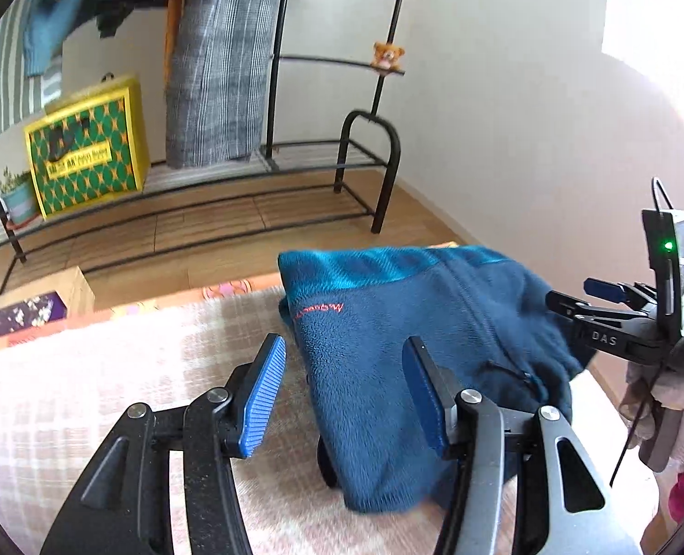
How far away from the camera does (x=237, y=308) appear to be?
0.267 metres

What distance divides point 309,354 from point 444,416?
0.109 metres

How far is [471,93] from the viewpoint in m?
0.816

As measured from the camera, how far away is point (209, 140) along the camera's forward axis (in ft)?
1.554

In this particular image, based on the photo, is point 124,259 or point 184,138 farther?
point 124,259

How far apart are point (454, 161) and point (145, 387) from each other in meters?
1.164

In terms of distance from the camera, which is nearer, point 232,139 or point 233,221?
point 232,139

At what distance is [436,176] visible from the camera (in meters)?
1.113

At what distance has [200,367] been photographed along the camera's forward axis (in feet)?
0.699

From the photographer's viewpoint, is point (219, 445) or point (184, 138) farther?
point (184, 138)

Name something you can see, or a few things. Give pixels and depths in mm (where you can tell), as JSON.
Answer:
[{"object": "yellow-green bag", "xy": [87, 140]}, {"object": "hanging grey plaid coat", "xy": [215, 72], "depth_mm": 387}, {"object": "folded navy fleece jacket", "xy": [413, 328], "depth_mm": 210}, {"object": "black metal clothes rack", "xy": [367, 163], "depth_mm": 835}]

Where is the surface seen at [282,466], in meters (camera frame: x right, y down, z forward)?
(-0.043, 0.138, 0.169)

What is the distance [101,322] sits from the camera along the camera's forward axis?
0.699ft

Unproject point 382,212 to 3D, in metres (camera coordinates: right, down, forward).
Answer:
(0.135, -0.216, 0.925)

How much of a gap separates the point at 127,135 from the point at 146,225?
1.338ft

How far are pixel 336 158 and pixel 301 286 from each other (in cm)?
85.3

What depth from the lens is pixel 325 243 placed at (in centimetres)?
89.7

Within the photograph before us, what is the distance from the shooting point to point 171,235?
76.6cm
